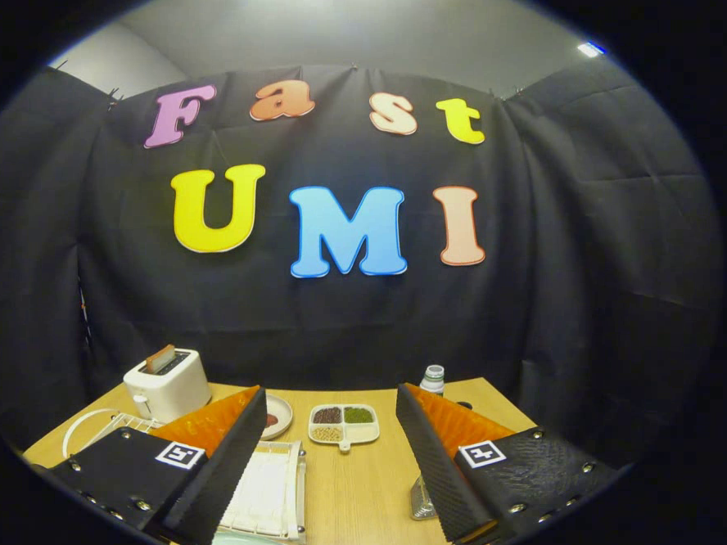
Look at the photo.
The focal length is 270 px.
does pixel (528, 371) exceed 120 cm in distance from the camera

No.

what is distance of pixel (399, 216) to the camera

In this image, the depth of pixel (399, 216) is roughly 82.9 cm.

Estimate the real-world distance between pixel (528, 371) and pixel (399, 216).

The Euclidean distance from pixel (528, 371) to pixel (399, 216) measures 79.7 cm.

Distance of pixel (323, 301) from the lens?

The camera is separated from pixel (323, 301) by 78.3 cm.

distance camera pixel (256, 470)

The z-distance from the camera to pixel (256, 470) is 31.7 cm.

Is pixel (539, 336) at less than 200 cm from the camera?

Yes.

